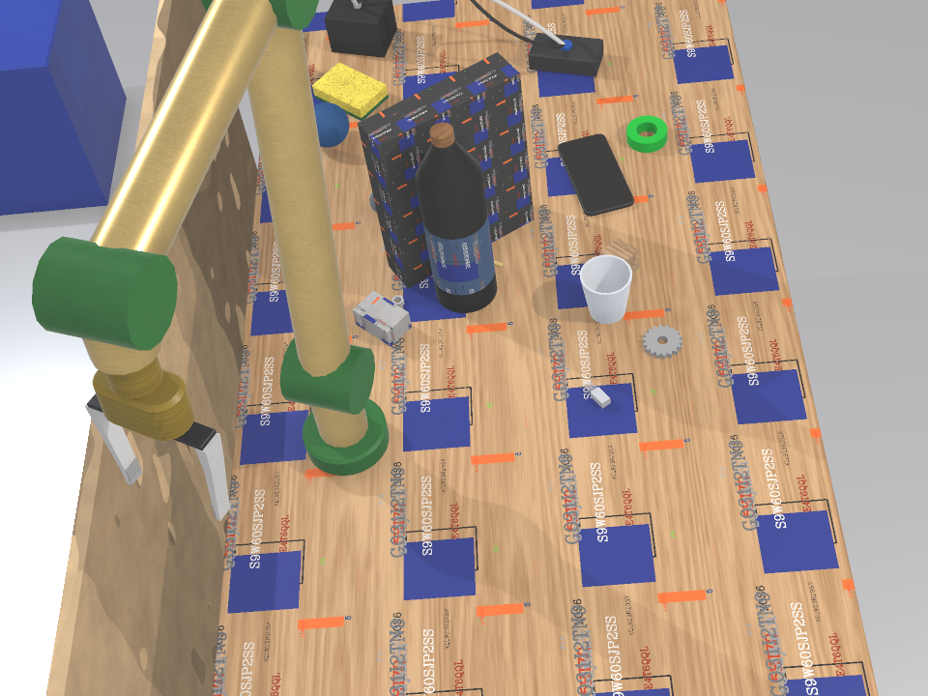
how far is it the cup located at 606,287 to the box located at 382,318
In m, please. Just the number.
Answer: 0.32
How far from the camera would you say the box located at 382,318 is (m)? Just the number.
Answer: 1.99
Can you tell how far the gear located at 666,335 is from the camera (m)? Just the number.
Answer: 1.96
Depth of the cup located at 606,287 from the viewer (m)? Just the number.
Answer: 2.00
How far away does pixel 219,421 sit from the point where this was shot (m)? Just the number.
Answer: 2.30
distance from camera to pixel 397,0 (m)? Just the number.
Answer: 3.47
Check whether the distance from the camera to pixel 586,295 is below 4 metres. Reply YES or NO.
Answer: YES.
